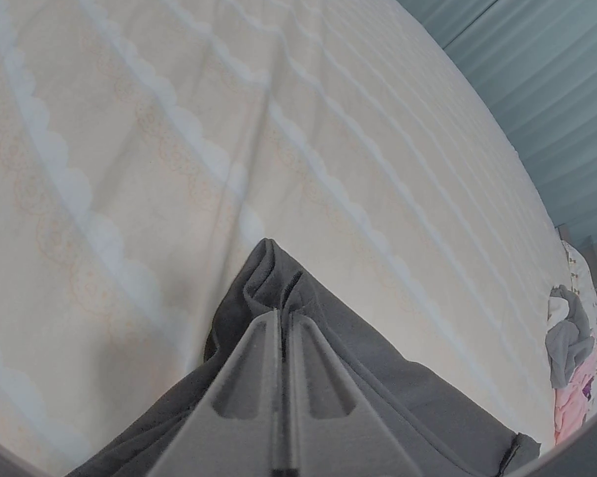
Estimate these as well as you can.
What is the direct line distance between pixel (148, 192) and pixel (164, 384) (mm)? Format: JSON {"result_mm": 95}
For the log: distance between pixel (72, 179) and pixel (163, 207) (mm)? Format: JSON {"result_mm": 50}
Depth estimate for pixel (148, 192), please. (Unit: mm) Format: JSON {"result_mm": 120}
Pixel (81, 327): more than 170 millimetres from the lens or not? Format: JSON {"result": false}
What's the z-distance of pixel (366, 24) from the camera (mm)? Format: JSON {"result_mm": 404}
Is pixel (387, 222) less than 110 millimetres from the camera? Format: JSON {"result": false}
